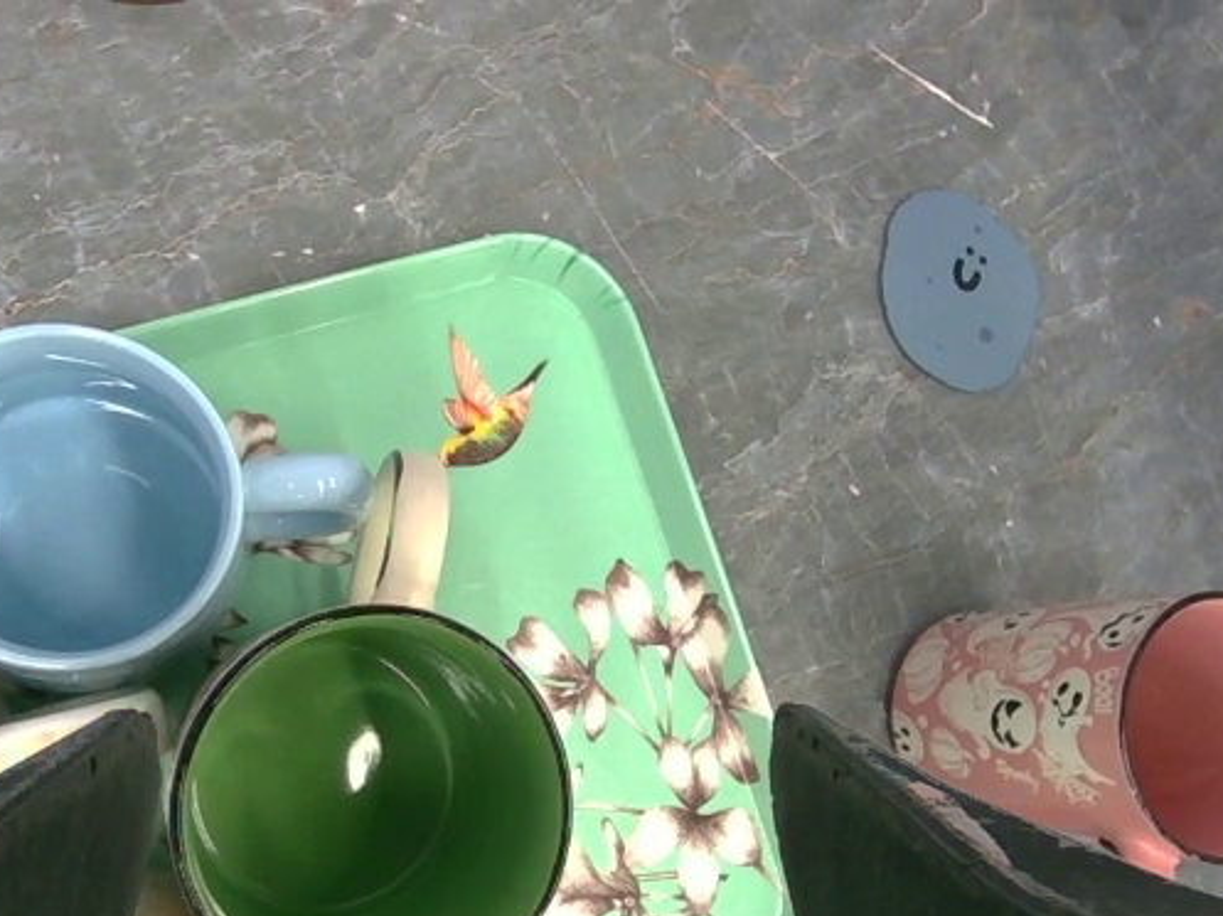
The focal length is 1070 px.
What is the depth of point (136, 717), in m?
0.14
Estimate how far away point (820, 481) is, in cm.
43.8
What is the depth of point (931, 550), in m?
0.45
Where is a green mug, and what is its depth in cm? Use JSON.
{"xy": [372, 769], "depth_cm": 36.4}
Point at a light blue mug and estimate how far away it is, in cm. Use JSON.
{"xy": [75, 510], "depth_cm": 35.0}
